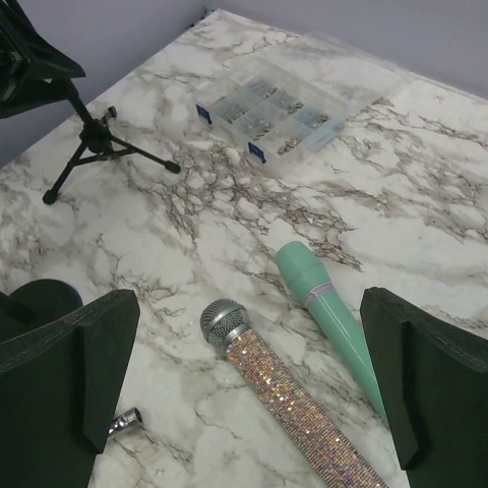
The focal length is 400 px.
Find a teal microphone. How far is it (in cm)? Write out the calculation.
Position in the image: (304, 273)
Opposite edges: (328, 338), (355, 319)
Apparent size = √((355 − 328)² + (338 − 319)²) = 33 px
Real size ≈ 3.3 cm
Distance from the camera = focal length × real size / apparent size = 400 × 3.3 / 33 = 40.0 cm
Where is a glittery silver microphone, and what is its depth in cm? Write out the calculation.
Position in the image: (308, 426)
Opposite edges: (273, 416), (305, 390)
Apparent size = √((305 − 273)² + (416 − 390)²) = 41 px
Real size ≈ 3.6 cm
Distance from the camera = focal length × real size / apparent size = 400 × 3.6 / 41 = 35.1 cm
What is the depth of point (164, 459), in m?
0.38
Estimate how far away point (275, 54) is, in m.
0.69
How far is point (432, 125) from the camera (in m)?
0.55
